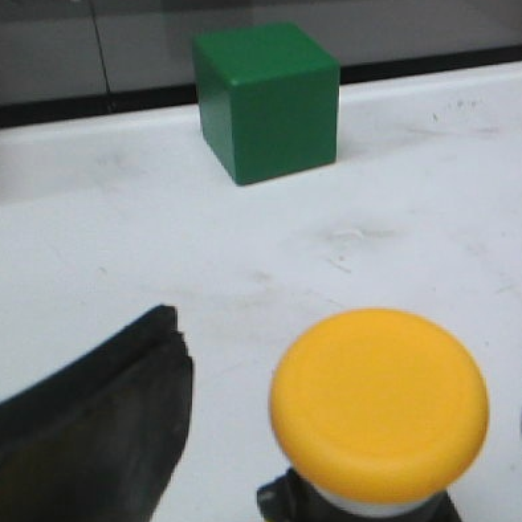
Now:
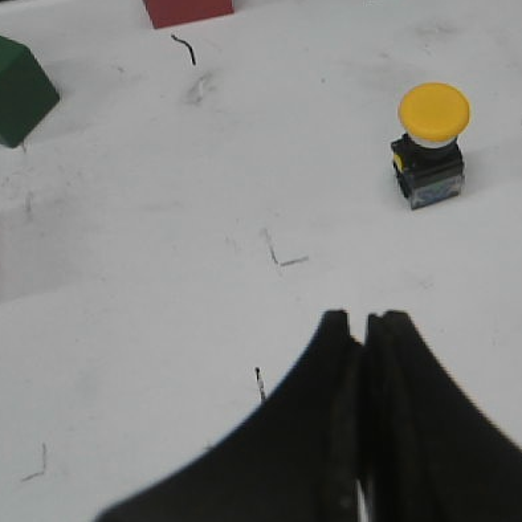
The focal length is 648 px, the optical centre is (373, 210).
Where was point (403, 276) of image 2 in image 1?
out of view
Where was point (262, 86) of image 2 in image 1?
out of view
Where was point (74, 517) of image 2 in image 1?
out of view
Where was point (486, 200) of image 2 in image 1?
out of view
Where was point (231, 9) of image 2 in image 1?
out of view
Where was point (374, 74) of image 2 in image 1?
[237, 312]
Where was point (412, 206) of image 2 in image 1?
out of view
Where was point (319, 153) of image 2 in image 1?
hidden
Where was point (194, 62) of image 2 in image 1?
out of view
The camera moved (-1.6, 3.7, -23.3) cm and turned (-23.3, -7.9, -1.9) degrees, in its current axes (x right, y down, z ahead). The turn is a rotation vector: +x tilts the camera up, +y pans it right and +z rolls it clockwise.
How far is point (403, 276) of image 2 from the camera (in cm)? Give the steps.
Match in image 1: out of view, so can't triangulate
Depth by eye ≈ 37.8 cm
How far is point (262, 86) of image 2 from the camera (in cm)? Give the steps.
Match in image 1: out of view, so can't triangulate
Depth by eye ≈ 45.3 cm
